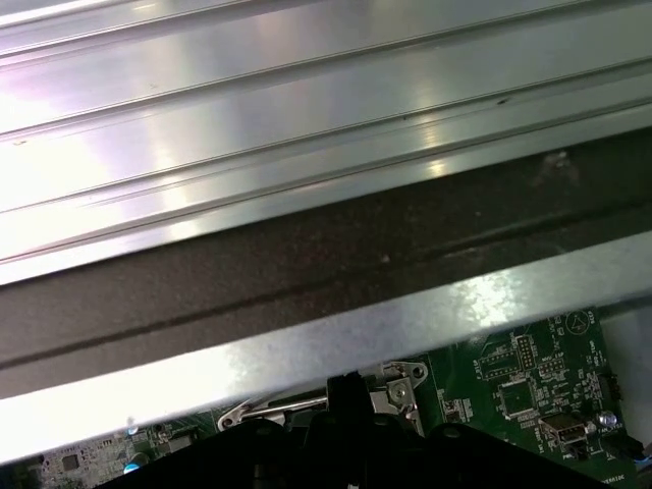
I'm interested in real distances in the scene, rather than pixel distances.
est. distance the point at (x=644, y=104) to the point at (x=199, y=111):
24.6 cm.
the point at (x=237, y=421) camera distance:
18.9 cm.
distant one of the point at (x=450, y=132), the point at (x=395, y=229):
The point at (x=450, y=132).
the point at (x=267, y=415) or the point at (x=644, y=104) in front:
The point at (x=267, y=415).
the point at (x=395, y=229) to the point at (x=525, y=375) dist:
19.1 cm.
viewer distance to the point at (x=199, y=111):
21.3 cm.
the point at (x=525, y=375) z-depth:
19.9 cm.
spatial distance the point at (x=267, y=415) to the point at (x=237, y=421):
1.5 cm.
